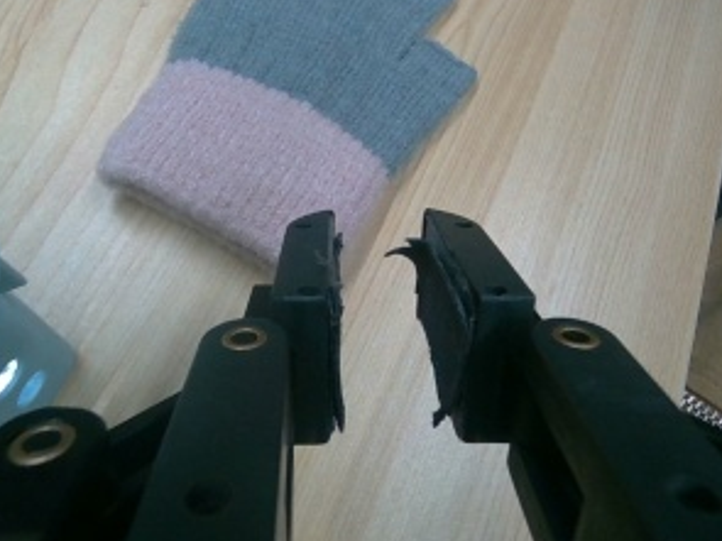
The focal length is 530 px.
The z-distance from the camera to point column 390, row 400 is 16.2 cm.
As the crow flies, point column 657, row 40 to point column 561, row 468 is 23.5 cm.
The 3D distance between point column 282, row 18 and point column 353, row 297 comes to 10.7 cm.
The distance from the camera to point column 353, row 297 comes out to 17.1 cm.
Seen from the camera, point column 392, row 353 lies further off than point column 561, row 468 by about 9.5 cm.
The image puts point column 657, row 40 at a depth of 23.9 cm.
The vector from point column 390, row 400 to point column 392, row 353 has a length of 1.4 cm.
